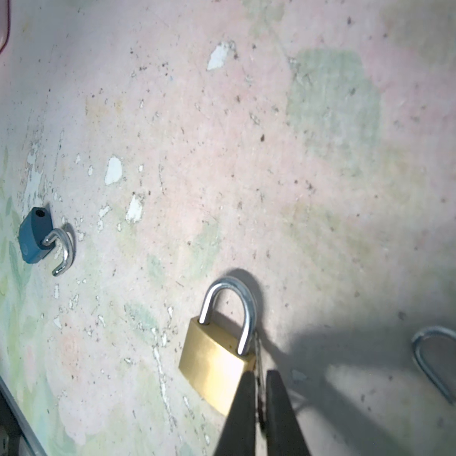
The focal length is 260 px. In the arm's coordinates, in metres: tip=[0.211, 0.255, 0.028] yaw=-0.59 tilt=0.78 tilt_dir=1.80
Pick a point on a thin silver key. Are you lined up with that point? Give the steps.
Thin silver key: pixel (258, 354)
Where the gripper would land, going straight down: (275, 368)
Offset right in the picture ≈ -0.008 m
Offset up in the picture ≈ 0.004 m
Picture right, in the arm's axes = (cos(yaw), sin(yaw)) = (cos(-0.59), sin(-0.59)) = (0.831, -0.556)
Picture up, in the arm's axes = (-sin(yaw), cos(yaw)) = (0.556, 0.831)
Move = offset right * picture right + offset up * picture up = -0.008 * (0.831, -0.556) + 0.004 * (0.556, 0.831) = (-0.004, 0.008) m
Target = tip + move = (0.211, 0.255) + (-0.004, 0.008) = (0.207, 0.263) m
Length of the move = sqrt((-0.004)^2 + 0.008^2) = 0.009 m
Lined up (within 0.02 m)? 0.009 < 0.02, so yes
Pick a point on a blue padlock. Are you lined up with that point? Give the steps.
Blue padlock: pixel (35, 239)
Where the gripper would land, going straight down: (275, 368)
Offset right in the picture ≈ -0.219 m
Offset up in the picture ≈ 0.053 m
Picture right, in the arm's axes = (cos(yaw), sin(yaw)) = (cos(-0.59), sin(-0.59)) = (0.831, -0.556)
Picture up, in the arm's axes = (-sin(yaw), cos(yaw)) = (0.556, 0.831)
Move = offset right * picture right + offset up * picture up = -0.219 * (0.831, -0.556) + 0.053 * (0.556, 0.831) = (-0.153, 0.166) m
Target = tip + move = (0.211, 0.255) + (-0.153, 0.166) = (0.058, 0.421) m
Length of the move = sqrt((-0.153)^2 + 0.166^2) = 0.226 m
Lined up (within 0.02 m)? 0.226 >= 0.02, so no
